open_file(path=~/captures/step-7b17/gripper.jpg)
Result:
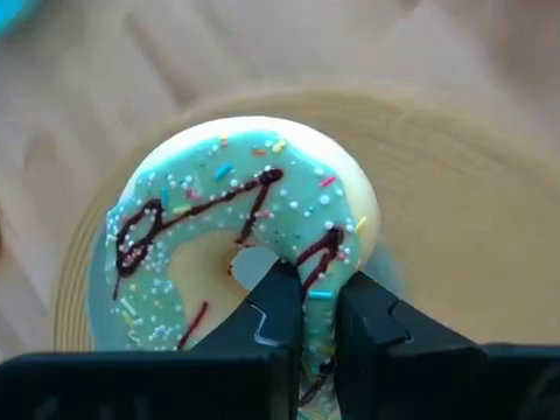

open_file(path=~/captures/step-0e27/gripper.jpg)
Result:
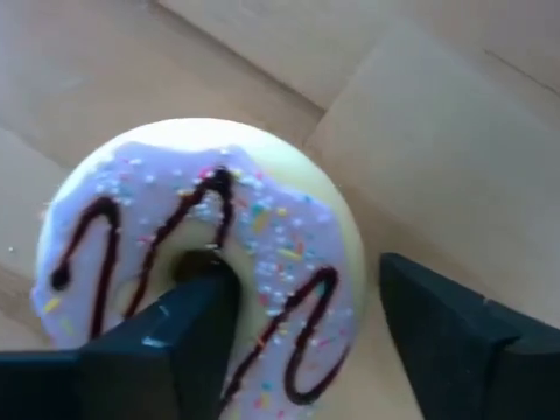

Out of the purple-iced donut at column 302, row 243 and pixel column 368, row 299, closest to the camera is the purple-iced donut at column 302, row 243.
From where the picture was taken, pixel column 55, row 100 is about 10 cm away.
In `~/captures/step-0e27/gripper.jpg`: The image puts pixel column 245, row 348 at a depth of 9 cm.
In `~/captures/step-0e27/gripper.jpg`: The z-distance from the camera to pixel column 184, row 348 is 6 cm.
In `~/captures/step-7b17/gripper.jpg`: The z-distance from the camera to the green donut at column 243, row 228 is 9 cm.
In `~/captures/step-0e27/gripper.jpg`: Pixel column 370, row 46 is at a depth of 10 cm.
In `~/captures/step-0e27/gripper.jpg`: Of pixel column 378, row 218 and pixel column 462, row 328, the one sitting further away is pixel column 378, row 218.
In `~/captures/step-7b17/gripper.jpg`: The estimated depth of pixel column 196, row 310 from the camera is 11 cm.
